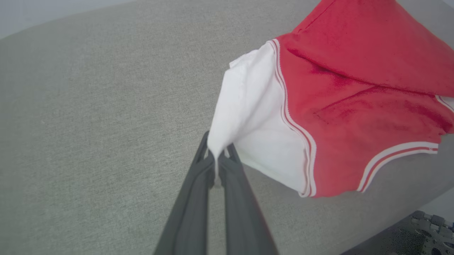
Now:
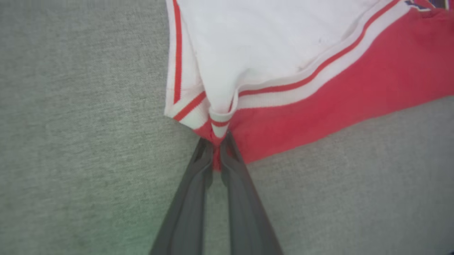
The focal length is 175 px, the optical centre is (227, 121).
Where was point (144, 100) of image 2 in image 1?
[182, 124]
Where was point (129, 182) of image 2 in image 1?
[177, 162]
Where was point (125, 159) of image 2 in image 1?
[175, 151]
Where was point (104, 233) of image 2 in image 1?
[165, 188]
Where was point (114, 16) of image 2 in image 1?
[165, 89]
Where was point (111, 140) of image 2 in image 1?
[168, 143]
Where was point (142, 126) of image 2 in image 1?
[182, 136]
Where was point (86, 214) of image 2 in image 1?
[157, 179]
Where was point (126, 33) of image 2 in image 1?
[172, 95]
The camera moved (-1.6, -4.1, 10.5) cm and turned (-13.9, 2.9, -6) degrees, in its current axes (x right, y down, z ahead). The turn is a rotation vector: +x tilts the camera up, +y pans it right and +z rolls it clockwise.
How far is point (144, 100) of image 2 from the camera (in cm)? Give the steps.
Same point in image 1: (182, 124)
Lens distortion: small
With the camera's turn undone = (182, 124) rotated by (13.9, -2.9, 6) degrees = (173, 75)
Parallax in x = 173 − 144 = 29 px
Pixels from centre = 173 − 227 = -54 px
Depth = (focal length × move right − pixels from centre × move ahead) / parallax = (175 × (-1.6) − (-54) × 10.5) / 29 = (-280 − (-567)) / 29 = 287 / 29 = 9.9 cm
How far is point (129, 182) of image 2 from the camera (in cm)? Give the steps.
Same point in image 1: (177, 162)
Lens distortion: small
With the camera's turn undone = (177, 162) rotated by (13.9, -2.9, 6) degrees = (167, 113)
Parallax in y = 113 − 182 = -69 px
Pixels from centre = 113 − 121 = -8 px
Depth = (focal length × move down − pixels from centre × move ahead) / parallax = (175 × (-4.1) − (-8) × 10.5) / (-69) = (-717.5 − (-84)) / (-69) = -633.5 / (-69) = 9.2 cm
